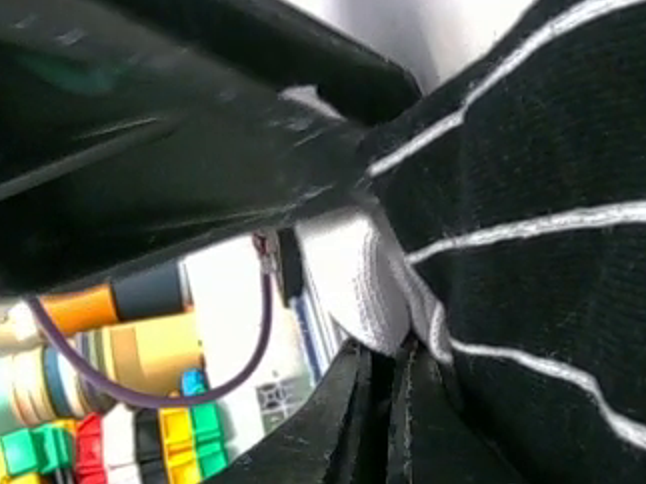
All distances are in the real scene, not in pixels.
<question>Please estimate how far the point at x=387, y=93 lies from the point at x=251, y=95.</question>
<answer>Straight line: 2.6 centimeters.</answer>
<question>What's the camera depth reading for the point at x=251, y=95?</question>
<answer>Estimated at 13.0 centimeters.</answer>
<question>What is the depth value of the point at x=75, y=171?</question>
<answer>Approximately 15.7 centimeters.</answer>
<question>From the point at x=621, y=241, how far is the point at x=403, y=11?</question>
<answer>The distance is about 8.8 centimeters.</answer>
